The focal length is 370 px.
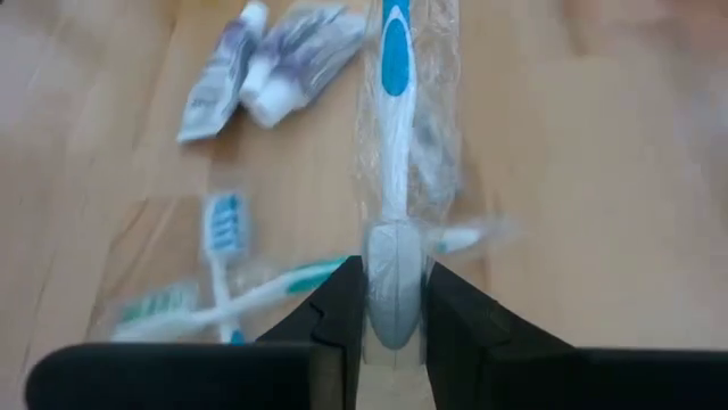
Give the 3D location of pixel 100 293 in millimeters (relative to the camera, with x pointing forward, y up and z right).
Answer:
(176, -41, -126)

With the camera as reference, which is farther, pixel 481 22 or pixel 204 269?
pixel 481 22

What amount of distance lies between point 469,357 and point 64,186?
0.773 ft

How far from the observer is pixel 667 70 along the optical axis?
20.4 centimetres

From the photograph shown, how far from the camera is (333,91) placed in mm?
217

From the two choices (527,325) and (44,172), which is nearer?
(527,325)

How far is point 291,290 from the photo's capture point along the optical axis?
0.157 m

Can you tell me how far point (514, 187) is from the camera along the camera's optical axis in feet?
0.596

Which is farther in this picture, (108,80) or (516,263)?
(108,80)

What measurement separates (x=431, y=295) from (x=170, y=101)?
0.210m

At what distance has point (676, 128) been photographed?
188 millimetres

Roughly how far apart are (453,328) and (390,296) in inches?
0.73

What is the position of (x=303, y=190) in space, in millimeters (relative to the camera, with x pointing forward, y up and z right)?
(190, 9, -30)

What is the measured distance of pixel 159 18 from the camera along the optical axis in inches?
10.22

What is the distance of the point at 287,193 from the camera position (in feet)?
0.626

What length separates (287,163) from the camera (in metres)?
0.199

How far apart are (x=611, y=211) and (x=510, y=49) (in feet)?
0.366

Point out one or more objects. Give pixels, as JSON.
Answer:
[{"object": "clear plastic wrapper", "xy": [393, 137]}]
